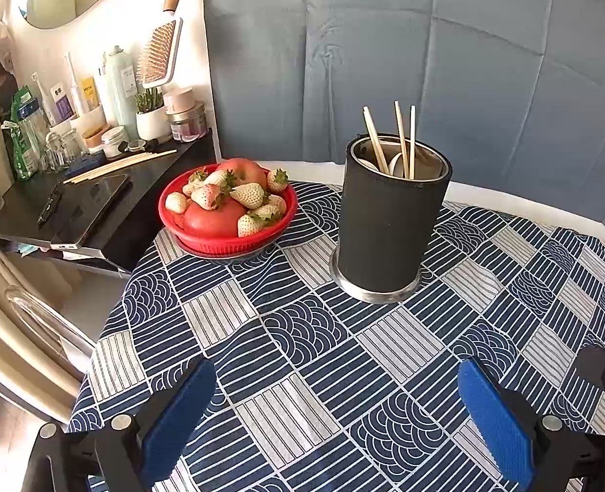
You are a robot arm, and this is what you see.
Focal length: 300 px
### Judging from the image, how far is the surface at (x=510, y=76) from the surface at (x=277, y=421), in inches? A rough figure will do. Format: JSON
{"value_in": 23}

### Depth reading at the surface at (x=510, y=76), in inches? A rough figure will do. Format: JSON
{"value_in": 14}

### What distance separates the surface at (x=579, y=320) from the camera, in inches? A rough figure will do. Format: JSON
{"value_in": 12}

